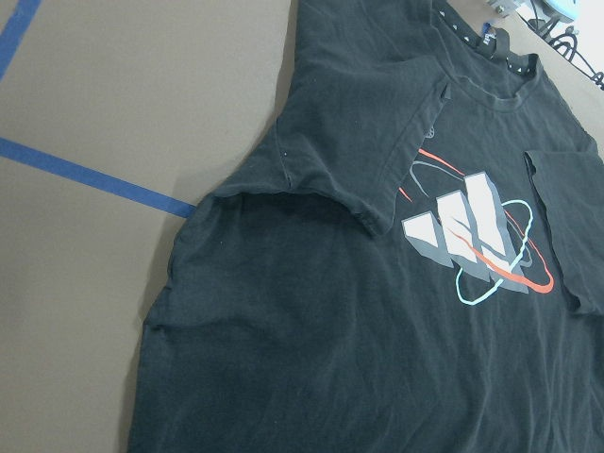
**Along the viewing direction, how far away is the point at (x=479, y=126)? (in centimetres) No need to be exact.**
46 cm

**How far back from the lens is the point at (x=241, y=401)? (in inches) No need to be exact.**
10 in

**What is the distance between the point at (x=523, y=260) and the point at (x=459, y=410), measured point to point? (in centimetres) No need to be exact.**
18 cm

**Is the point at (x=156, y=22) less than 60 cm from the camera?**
yep

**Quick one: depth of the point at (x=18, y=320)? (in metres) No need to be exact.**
0.22 m

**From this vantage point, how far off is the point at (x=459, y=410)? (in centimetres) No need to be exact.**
35 cm

